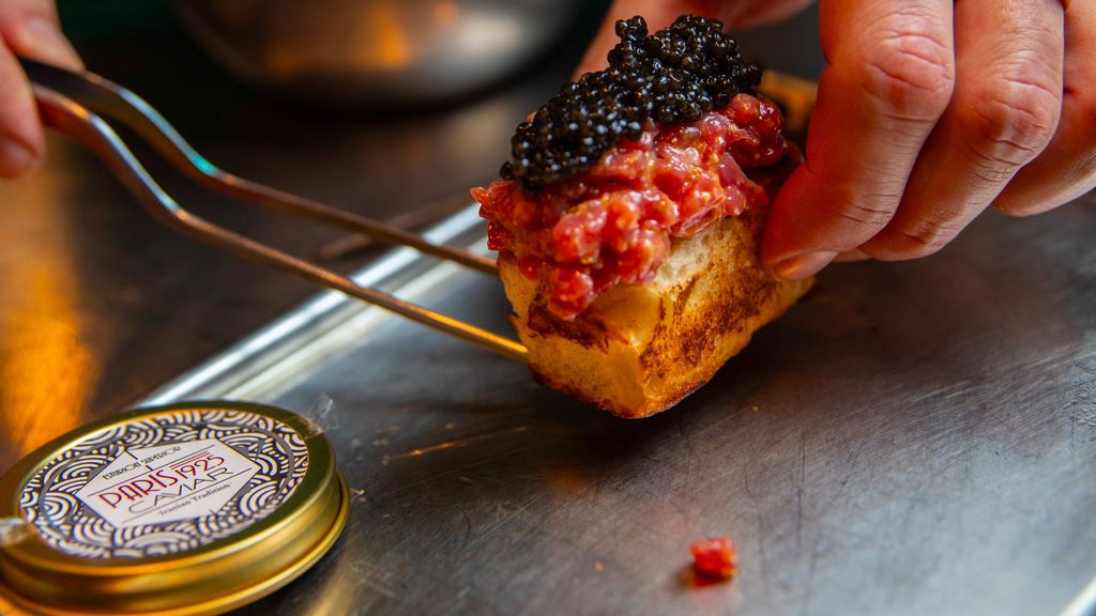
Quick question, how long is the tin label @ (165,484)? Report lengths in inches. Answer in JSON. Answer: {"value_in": 1.8}
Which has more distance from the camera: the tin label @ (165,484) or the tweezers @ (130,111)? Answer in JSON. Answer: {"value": "tweezers"}
